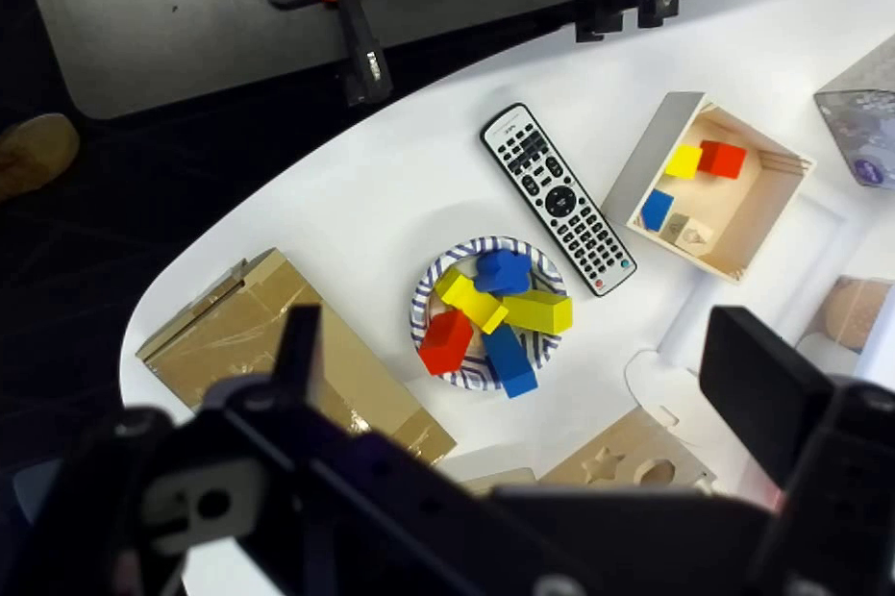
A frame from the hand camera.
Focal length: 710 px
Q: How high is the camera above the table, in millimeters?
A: 646 mm
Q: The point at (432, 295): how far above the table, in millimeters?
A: 24 mm
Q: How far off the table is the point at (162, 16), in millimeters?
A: 140 mm
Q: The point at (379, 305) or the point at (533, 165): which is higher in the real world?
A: The point at (533, 165)
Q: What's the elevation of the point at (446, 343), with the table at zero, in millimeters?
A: 60 mm
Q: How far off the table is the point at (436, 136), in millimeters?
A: 0 mm
